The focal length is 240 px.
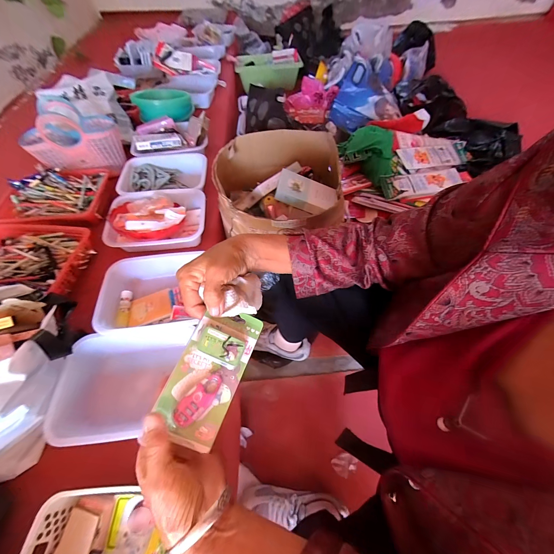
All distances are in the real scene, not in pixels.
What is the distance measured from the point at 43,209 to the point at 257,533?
40.10 inches

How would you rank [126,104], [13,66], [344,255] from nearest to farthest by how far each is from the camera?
[344,255]
[126,104]
[13,66]

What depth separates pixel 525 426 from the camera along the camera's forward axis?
0.155 meters

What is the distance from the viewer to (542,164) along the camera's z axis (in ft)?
0.483

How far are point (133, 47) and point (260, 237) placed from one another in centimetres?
177.7

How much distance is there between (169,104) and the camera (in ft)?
3.296

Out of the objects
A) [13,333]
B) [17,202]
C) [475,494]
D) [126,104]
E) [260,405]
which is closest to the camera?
[475,494]

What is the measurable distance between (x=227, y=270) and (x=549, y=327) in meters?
0.259

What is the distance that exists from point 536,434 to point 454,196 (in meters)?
0.191

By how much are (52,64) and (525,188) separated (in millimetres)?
2651

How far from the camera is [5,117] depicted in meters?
1.275

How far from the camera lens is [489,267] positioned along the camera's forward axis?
0.162 meters

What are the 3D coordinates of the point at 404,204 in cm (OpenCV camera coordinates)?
(47.2, -26.7, 88.8)

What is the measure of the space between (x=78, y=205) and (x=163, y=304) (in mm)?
495

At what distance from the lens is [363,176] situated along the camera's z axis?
0.991 meters

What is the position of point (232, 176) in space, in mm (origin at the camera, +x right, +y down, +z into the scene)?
(-159, -358, 859)

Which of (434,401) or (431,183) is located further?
(431,183)

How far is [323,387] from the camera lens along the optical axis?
2.323 ft

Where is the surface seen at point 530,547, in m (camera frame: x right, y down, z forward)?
(0.125, 0.133, 0.118)

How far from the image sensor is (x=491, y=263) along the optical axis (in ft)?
0.529

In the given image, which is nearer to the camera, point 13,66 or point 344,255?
point 344,255

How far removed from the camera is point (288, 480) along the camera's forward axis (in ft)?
1.941

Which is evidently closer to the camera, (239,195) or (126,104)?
(239,195)
